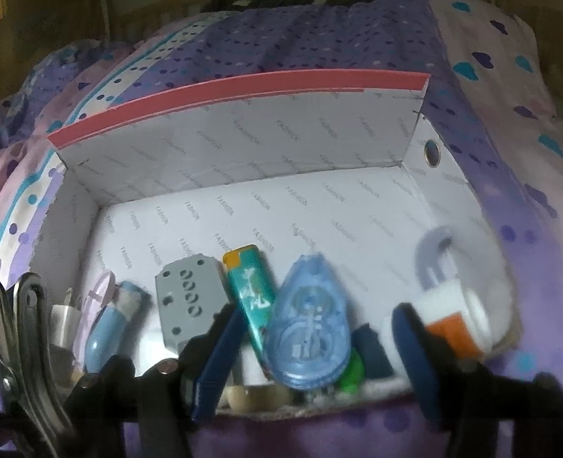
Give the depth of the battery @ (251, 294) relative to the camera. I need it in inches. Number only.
6.1
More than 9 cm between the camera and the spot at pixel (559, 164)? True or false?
true
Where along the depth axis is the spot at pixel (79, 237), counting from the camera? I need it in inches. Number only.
8.0
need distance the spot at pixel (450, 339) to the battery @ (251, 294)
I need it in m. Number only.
0.102
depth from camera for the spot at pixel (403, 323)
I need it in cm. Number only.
9.0
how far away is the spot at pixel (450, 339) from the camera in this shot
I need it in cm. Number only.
9.1
